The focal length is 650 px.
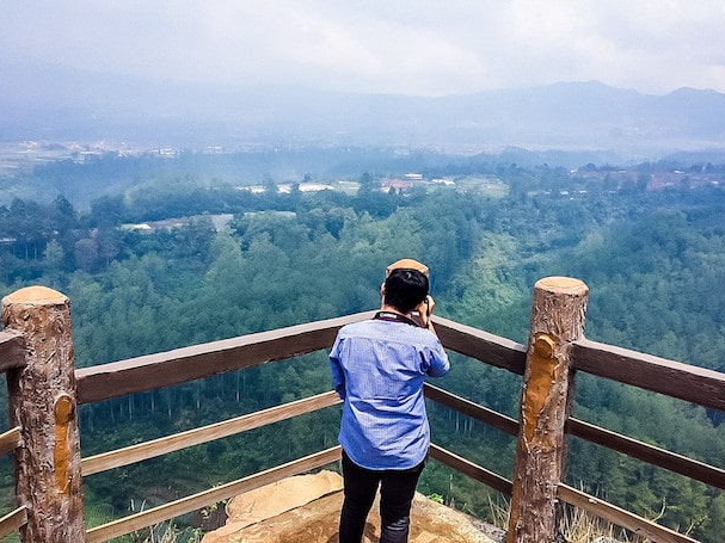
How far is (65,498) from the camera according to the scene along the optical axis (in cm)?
191

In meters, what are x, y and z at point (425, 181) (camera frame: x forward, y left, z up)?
(65.21, -6.37, 9.01)

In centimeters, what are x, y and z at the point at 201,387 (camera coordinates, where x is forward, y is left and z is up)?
(2516, 622, -447)

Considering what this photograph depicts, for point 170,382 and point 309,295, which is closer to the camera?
point 170,382

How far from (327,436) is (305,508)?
21.9m

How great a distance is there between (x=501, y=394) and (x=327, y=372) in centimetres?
695

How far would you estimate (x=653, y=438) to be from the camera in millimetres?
22869

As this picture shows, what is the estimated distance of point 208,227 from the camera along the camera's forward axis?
157 ft

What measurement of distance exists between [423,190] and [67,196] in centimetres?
3062

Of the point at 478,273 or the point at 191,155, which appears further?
the point at 191,155

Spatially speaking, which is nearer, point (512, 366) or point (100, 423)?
point (512, 366)

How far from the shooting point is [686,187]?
61.0m

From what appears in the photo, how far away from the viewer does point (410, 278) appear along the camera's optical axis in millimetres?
1892

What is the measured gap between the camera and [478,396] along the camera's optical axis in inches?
1024

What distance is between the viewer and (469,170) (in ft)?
244

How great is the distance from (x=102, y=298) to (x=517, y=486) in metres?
36.4

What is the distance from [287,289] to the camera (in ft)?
115

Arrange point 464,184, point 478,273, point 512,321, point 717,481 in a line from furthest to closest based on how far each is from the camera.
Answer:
point 464,184, point 478,273, point 512,321, point 717,481

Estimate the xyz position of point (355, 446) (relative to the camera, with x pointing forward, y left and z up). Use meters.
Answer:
(1.86, 0.02, -0.50)

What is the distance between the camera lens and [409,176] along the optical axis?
69735 millimetres

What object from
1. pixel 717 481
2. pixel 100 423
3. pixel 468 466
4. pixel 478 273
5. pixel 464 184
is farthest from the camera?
pixel 464 184

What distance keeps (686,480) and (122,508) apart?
1725 centimetres

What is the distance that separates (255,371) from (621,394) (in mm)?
14511
